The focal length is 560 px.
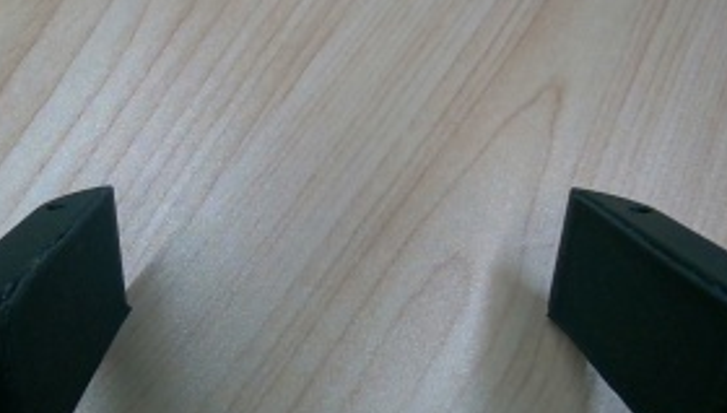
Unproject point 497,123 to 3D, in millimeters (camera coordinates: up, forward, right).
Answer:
(18, 125, 28)

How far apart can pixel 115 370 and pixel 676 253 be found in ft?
0.284

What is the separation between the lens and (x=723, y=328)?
0.069 meters

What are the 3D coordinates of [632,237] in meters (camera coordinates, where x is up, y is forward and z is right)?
(-0.004, 0.081, 0.036)

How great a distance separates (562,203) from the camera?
0.388 ft

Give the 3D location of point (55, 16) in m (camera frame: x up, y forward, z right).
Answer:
(0.045, 0.125, -0.073)

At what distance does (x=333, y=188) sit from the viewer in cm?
11.3

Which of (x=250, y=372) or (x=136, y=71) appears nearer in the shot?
(x=250, y=372)

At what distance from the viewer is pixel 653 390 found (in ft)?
0.260

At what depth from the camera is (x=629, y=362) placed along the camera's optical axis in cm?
8.3

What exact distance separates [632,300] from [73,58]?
0.118 metres

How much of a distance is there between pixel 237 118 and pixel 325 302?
4.4cm

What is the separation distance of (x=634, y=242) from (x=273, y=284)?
0.190 ft

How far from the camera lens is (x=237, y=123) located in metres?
0.117

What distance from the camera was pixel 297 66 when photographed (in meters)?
0.126

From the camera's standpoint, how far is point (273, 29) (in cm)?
13.0

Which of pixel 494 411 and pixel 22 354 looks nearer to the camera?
pixel 22 354

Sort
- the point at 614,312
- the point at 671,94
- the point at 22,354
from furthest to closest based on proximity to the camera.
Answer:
the point at 671,94 → the point at 614,312 → the point at 22,354

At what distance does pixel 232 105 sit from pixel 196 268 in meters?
0.038

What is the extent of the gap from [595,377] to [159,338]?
77 mm

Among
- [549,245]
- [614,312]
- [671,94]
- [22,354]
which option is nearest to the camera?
[22,354]

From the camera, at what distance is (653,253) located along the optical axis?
7.8cm

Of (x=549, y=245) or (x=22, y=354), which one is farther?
(x=549, y=245)
